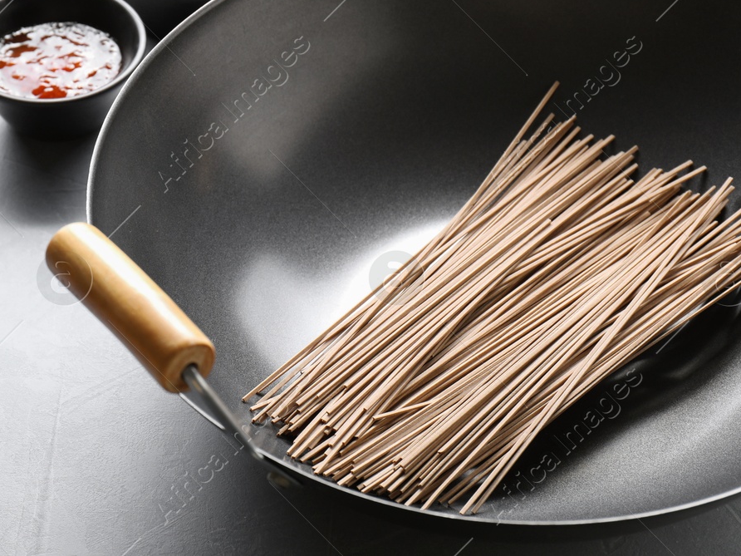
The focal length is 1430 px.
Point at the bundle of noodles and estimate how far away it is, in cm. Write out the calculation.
Location: (513, 316)
Opposite edges: (294, 455), (728, 184)
Size in the image = sqrt((728 - 294)^2 + (455 - 184)^2) = 512 px
Actual size: about 21.0 cm
Distance = focal length * actual size / size in the image = 1430 * 21.0 / 512 = 58.7 cm
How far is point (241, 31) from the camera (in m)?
0.628
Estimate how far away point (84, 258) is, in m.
0.492
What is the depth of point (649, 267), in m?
0.596
